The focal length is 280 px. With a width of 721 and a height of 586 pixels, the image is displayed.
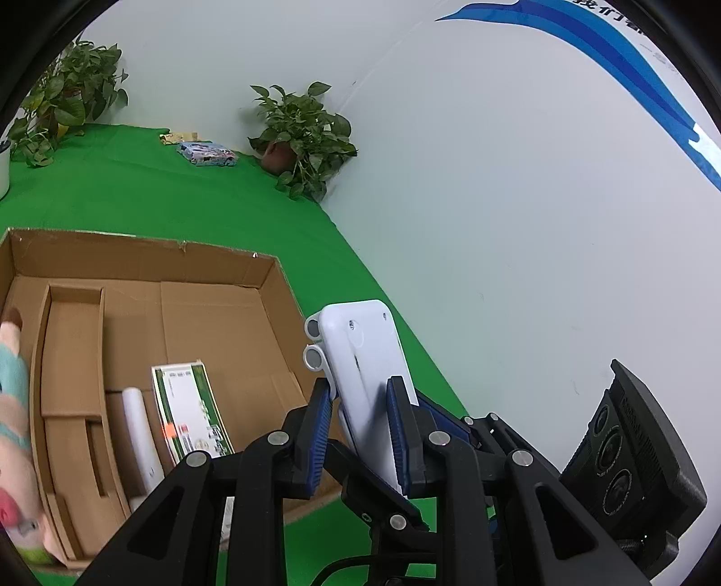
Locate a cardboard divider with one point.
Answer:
(68,356)

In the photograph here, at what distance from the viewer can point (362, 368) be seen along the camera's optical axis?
0.118 meters

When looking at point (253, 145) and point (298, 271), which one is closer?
point (298, 271)

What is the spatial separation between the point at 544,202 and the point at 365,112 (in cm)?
67.4

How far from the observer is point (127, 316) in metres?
0.258

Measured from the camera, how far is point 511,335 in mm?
549

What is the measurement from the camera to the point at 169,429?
191 mm

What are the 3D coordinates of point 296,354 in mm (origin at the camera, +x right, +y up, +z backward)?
(-84, -63, -366)

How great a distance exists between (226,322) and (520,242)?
0.596m

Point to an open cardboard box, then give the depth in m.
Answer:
[225,275], 0.383 m

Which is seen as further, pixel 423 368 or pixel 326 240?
pixel 326 240

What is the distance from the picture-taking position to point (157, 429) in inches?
8.17

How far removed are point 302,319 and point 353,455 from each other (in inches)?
10.42

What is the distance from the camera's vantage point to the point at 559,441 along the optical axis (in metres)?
0.454

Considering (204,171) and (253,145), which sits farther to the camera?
(253,145)

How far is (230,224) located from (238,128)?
1.879 ft

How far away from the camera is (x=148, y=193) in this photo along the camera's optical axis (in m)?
0.426

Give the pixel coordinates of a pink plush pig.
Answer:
(14,433)

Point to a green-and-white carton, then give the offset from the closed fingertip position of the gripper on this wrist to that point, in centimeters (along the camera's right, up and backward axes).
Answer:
(189, 415), offset (-15.9, -6.6, -8.1)

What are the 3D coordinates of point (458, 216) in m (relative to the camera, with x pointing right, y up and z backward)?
(0.247, 0.226, -0.620)

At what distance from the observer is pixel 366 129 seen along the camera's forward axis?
2.600 feet
